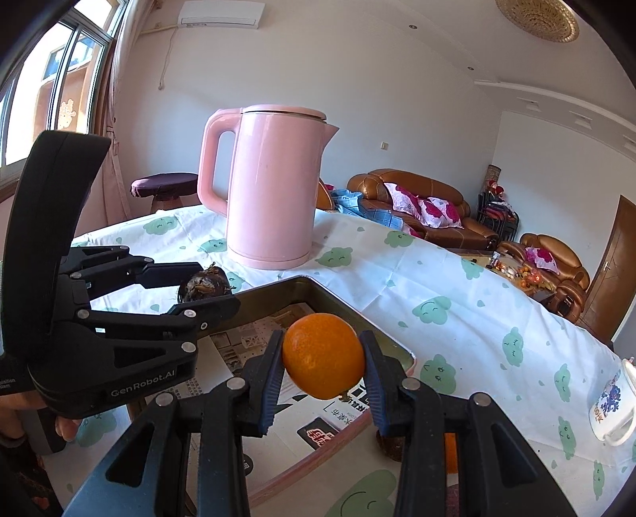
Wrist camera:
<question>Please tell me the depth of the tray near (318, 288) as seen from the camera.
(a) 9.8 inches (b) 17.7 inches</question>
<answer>(a) 9.8 inches</answer>
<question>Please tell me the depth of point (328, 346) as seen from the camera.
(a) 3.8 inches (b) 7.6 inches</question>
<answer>(a) 3.8 inches</answer>
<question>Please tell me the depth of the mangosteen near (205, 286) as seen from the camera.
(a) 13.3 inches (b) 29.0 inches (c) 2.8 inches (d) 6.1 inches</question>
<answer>(d) 6.1 inches</answer>
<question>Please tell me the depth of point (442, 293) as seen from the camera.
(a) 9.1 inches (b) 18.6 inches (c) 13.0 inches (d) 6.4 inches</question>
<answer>(c) 13.0 inches</answer>
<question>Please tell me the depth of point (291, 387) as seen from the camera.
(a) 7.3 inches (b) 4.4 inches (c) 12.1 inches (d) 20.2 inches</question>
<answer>(a) 7.3 inches</answer>
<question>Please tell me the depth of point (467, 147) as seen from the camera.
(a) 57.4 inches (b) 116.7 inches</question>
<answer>(b) 116.7 inches</answer>
